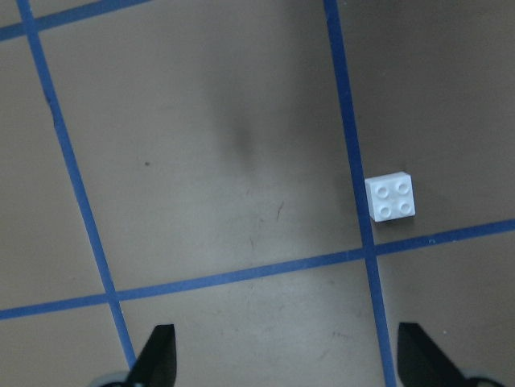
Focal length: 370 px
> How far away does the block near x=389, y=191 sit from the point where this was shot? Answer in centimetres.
29.6
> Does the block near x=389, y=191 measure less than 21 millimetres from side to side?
No
